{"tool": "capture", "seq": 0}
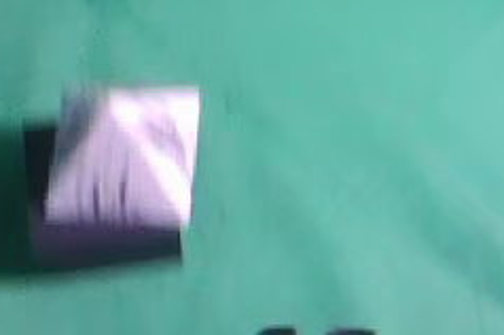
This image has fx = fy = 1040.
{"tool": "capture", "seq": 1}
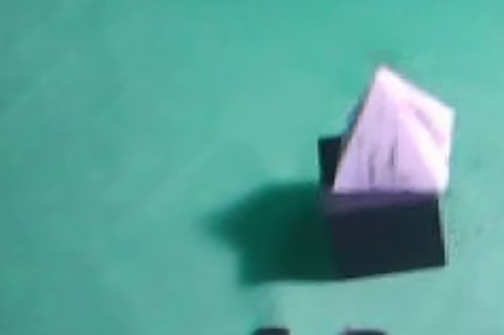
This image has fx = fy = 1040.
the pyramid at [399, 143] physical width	5.4 centimeters
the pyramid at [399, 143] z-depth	53.0 centimeters
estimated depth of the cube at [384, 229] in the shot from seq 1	54.2 centimeters
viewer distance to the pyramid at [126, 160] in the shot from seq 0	41.6 centimeters
